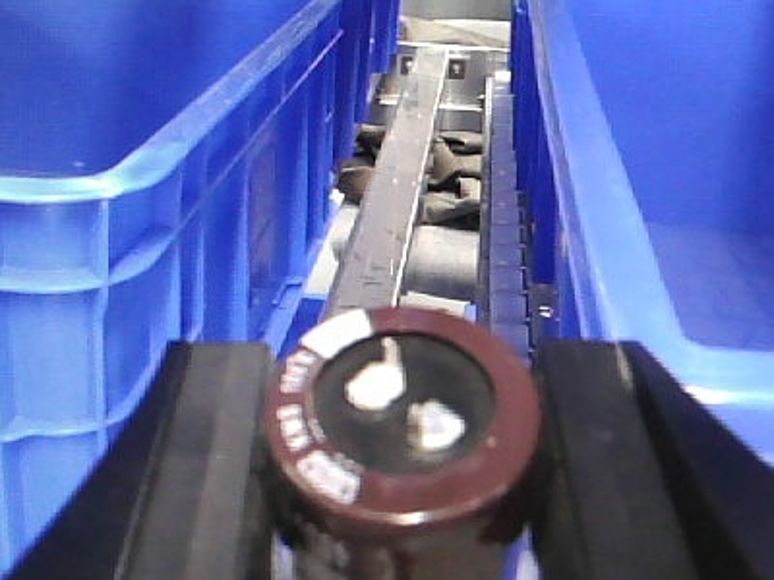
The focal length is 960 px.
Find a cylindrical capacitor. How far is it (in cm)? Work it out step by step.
Pixel: (399, 408)
Endpoints: (279, 476), (527, 476)
Apparent size = 527 - 279 = 248 px
Real size ≈ 2.3 cm
Depth = focal length * real size / apparent size = 960 * 2.3 / 248 = 8.9 cm
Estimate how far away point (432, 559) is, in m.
0.087
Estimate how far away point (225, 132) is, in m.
0.342
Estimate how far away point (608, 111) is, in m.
0.620
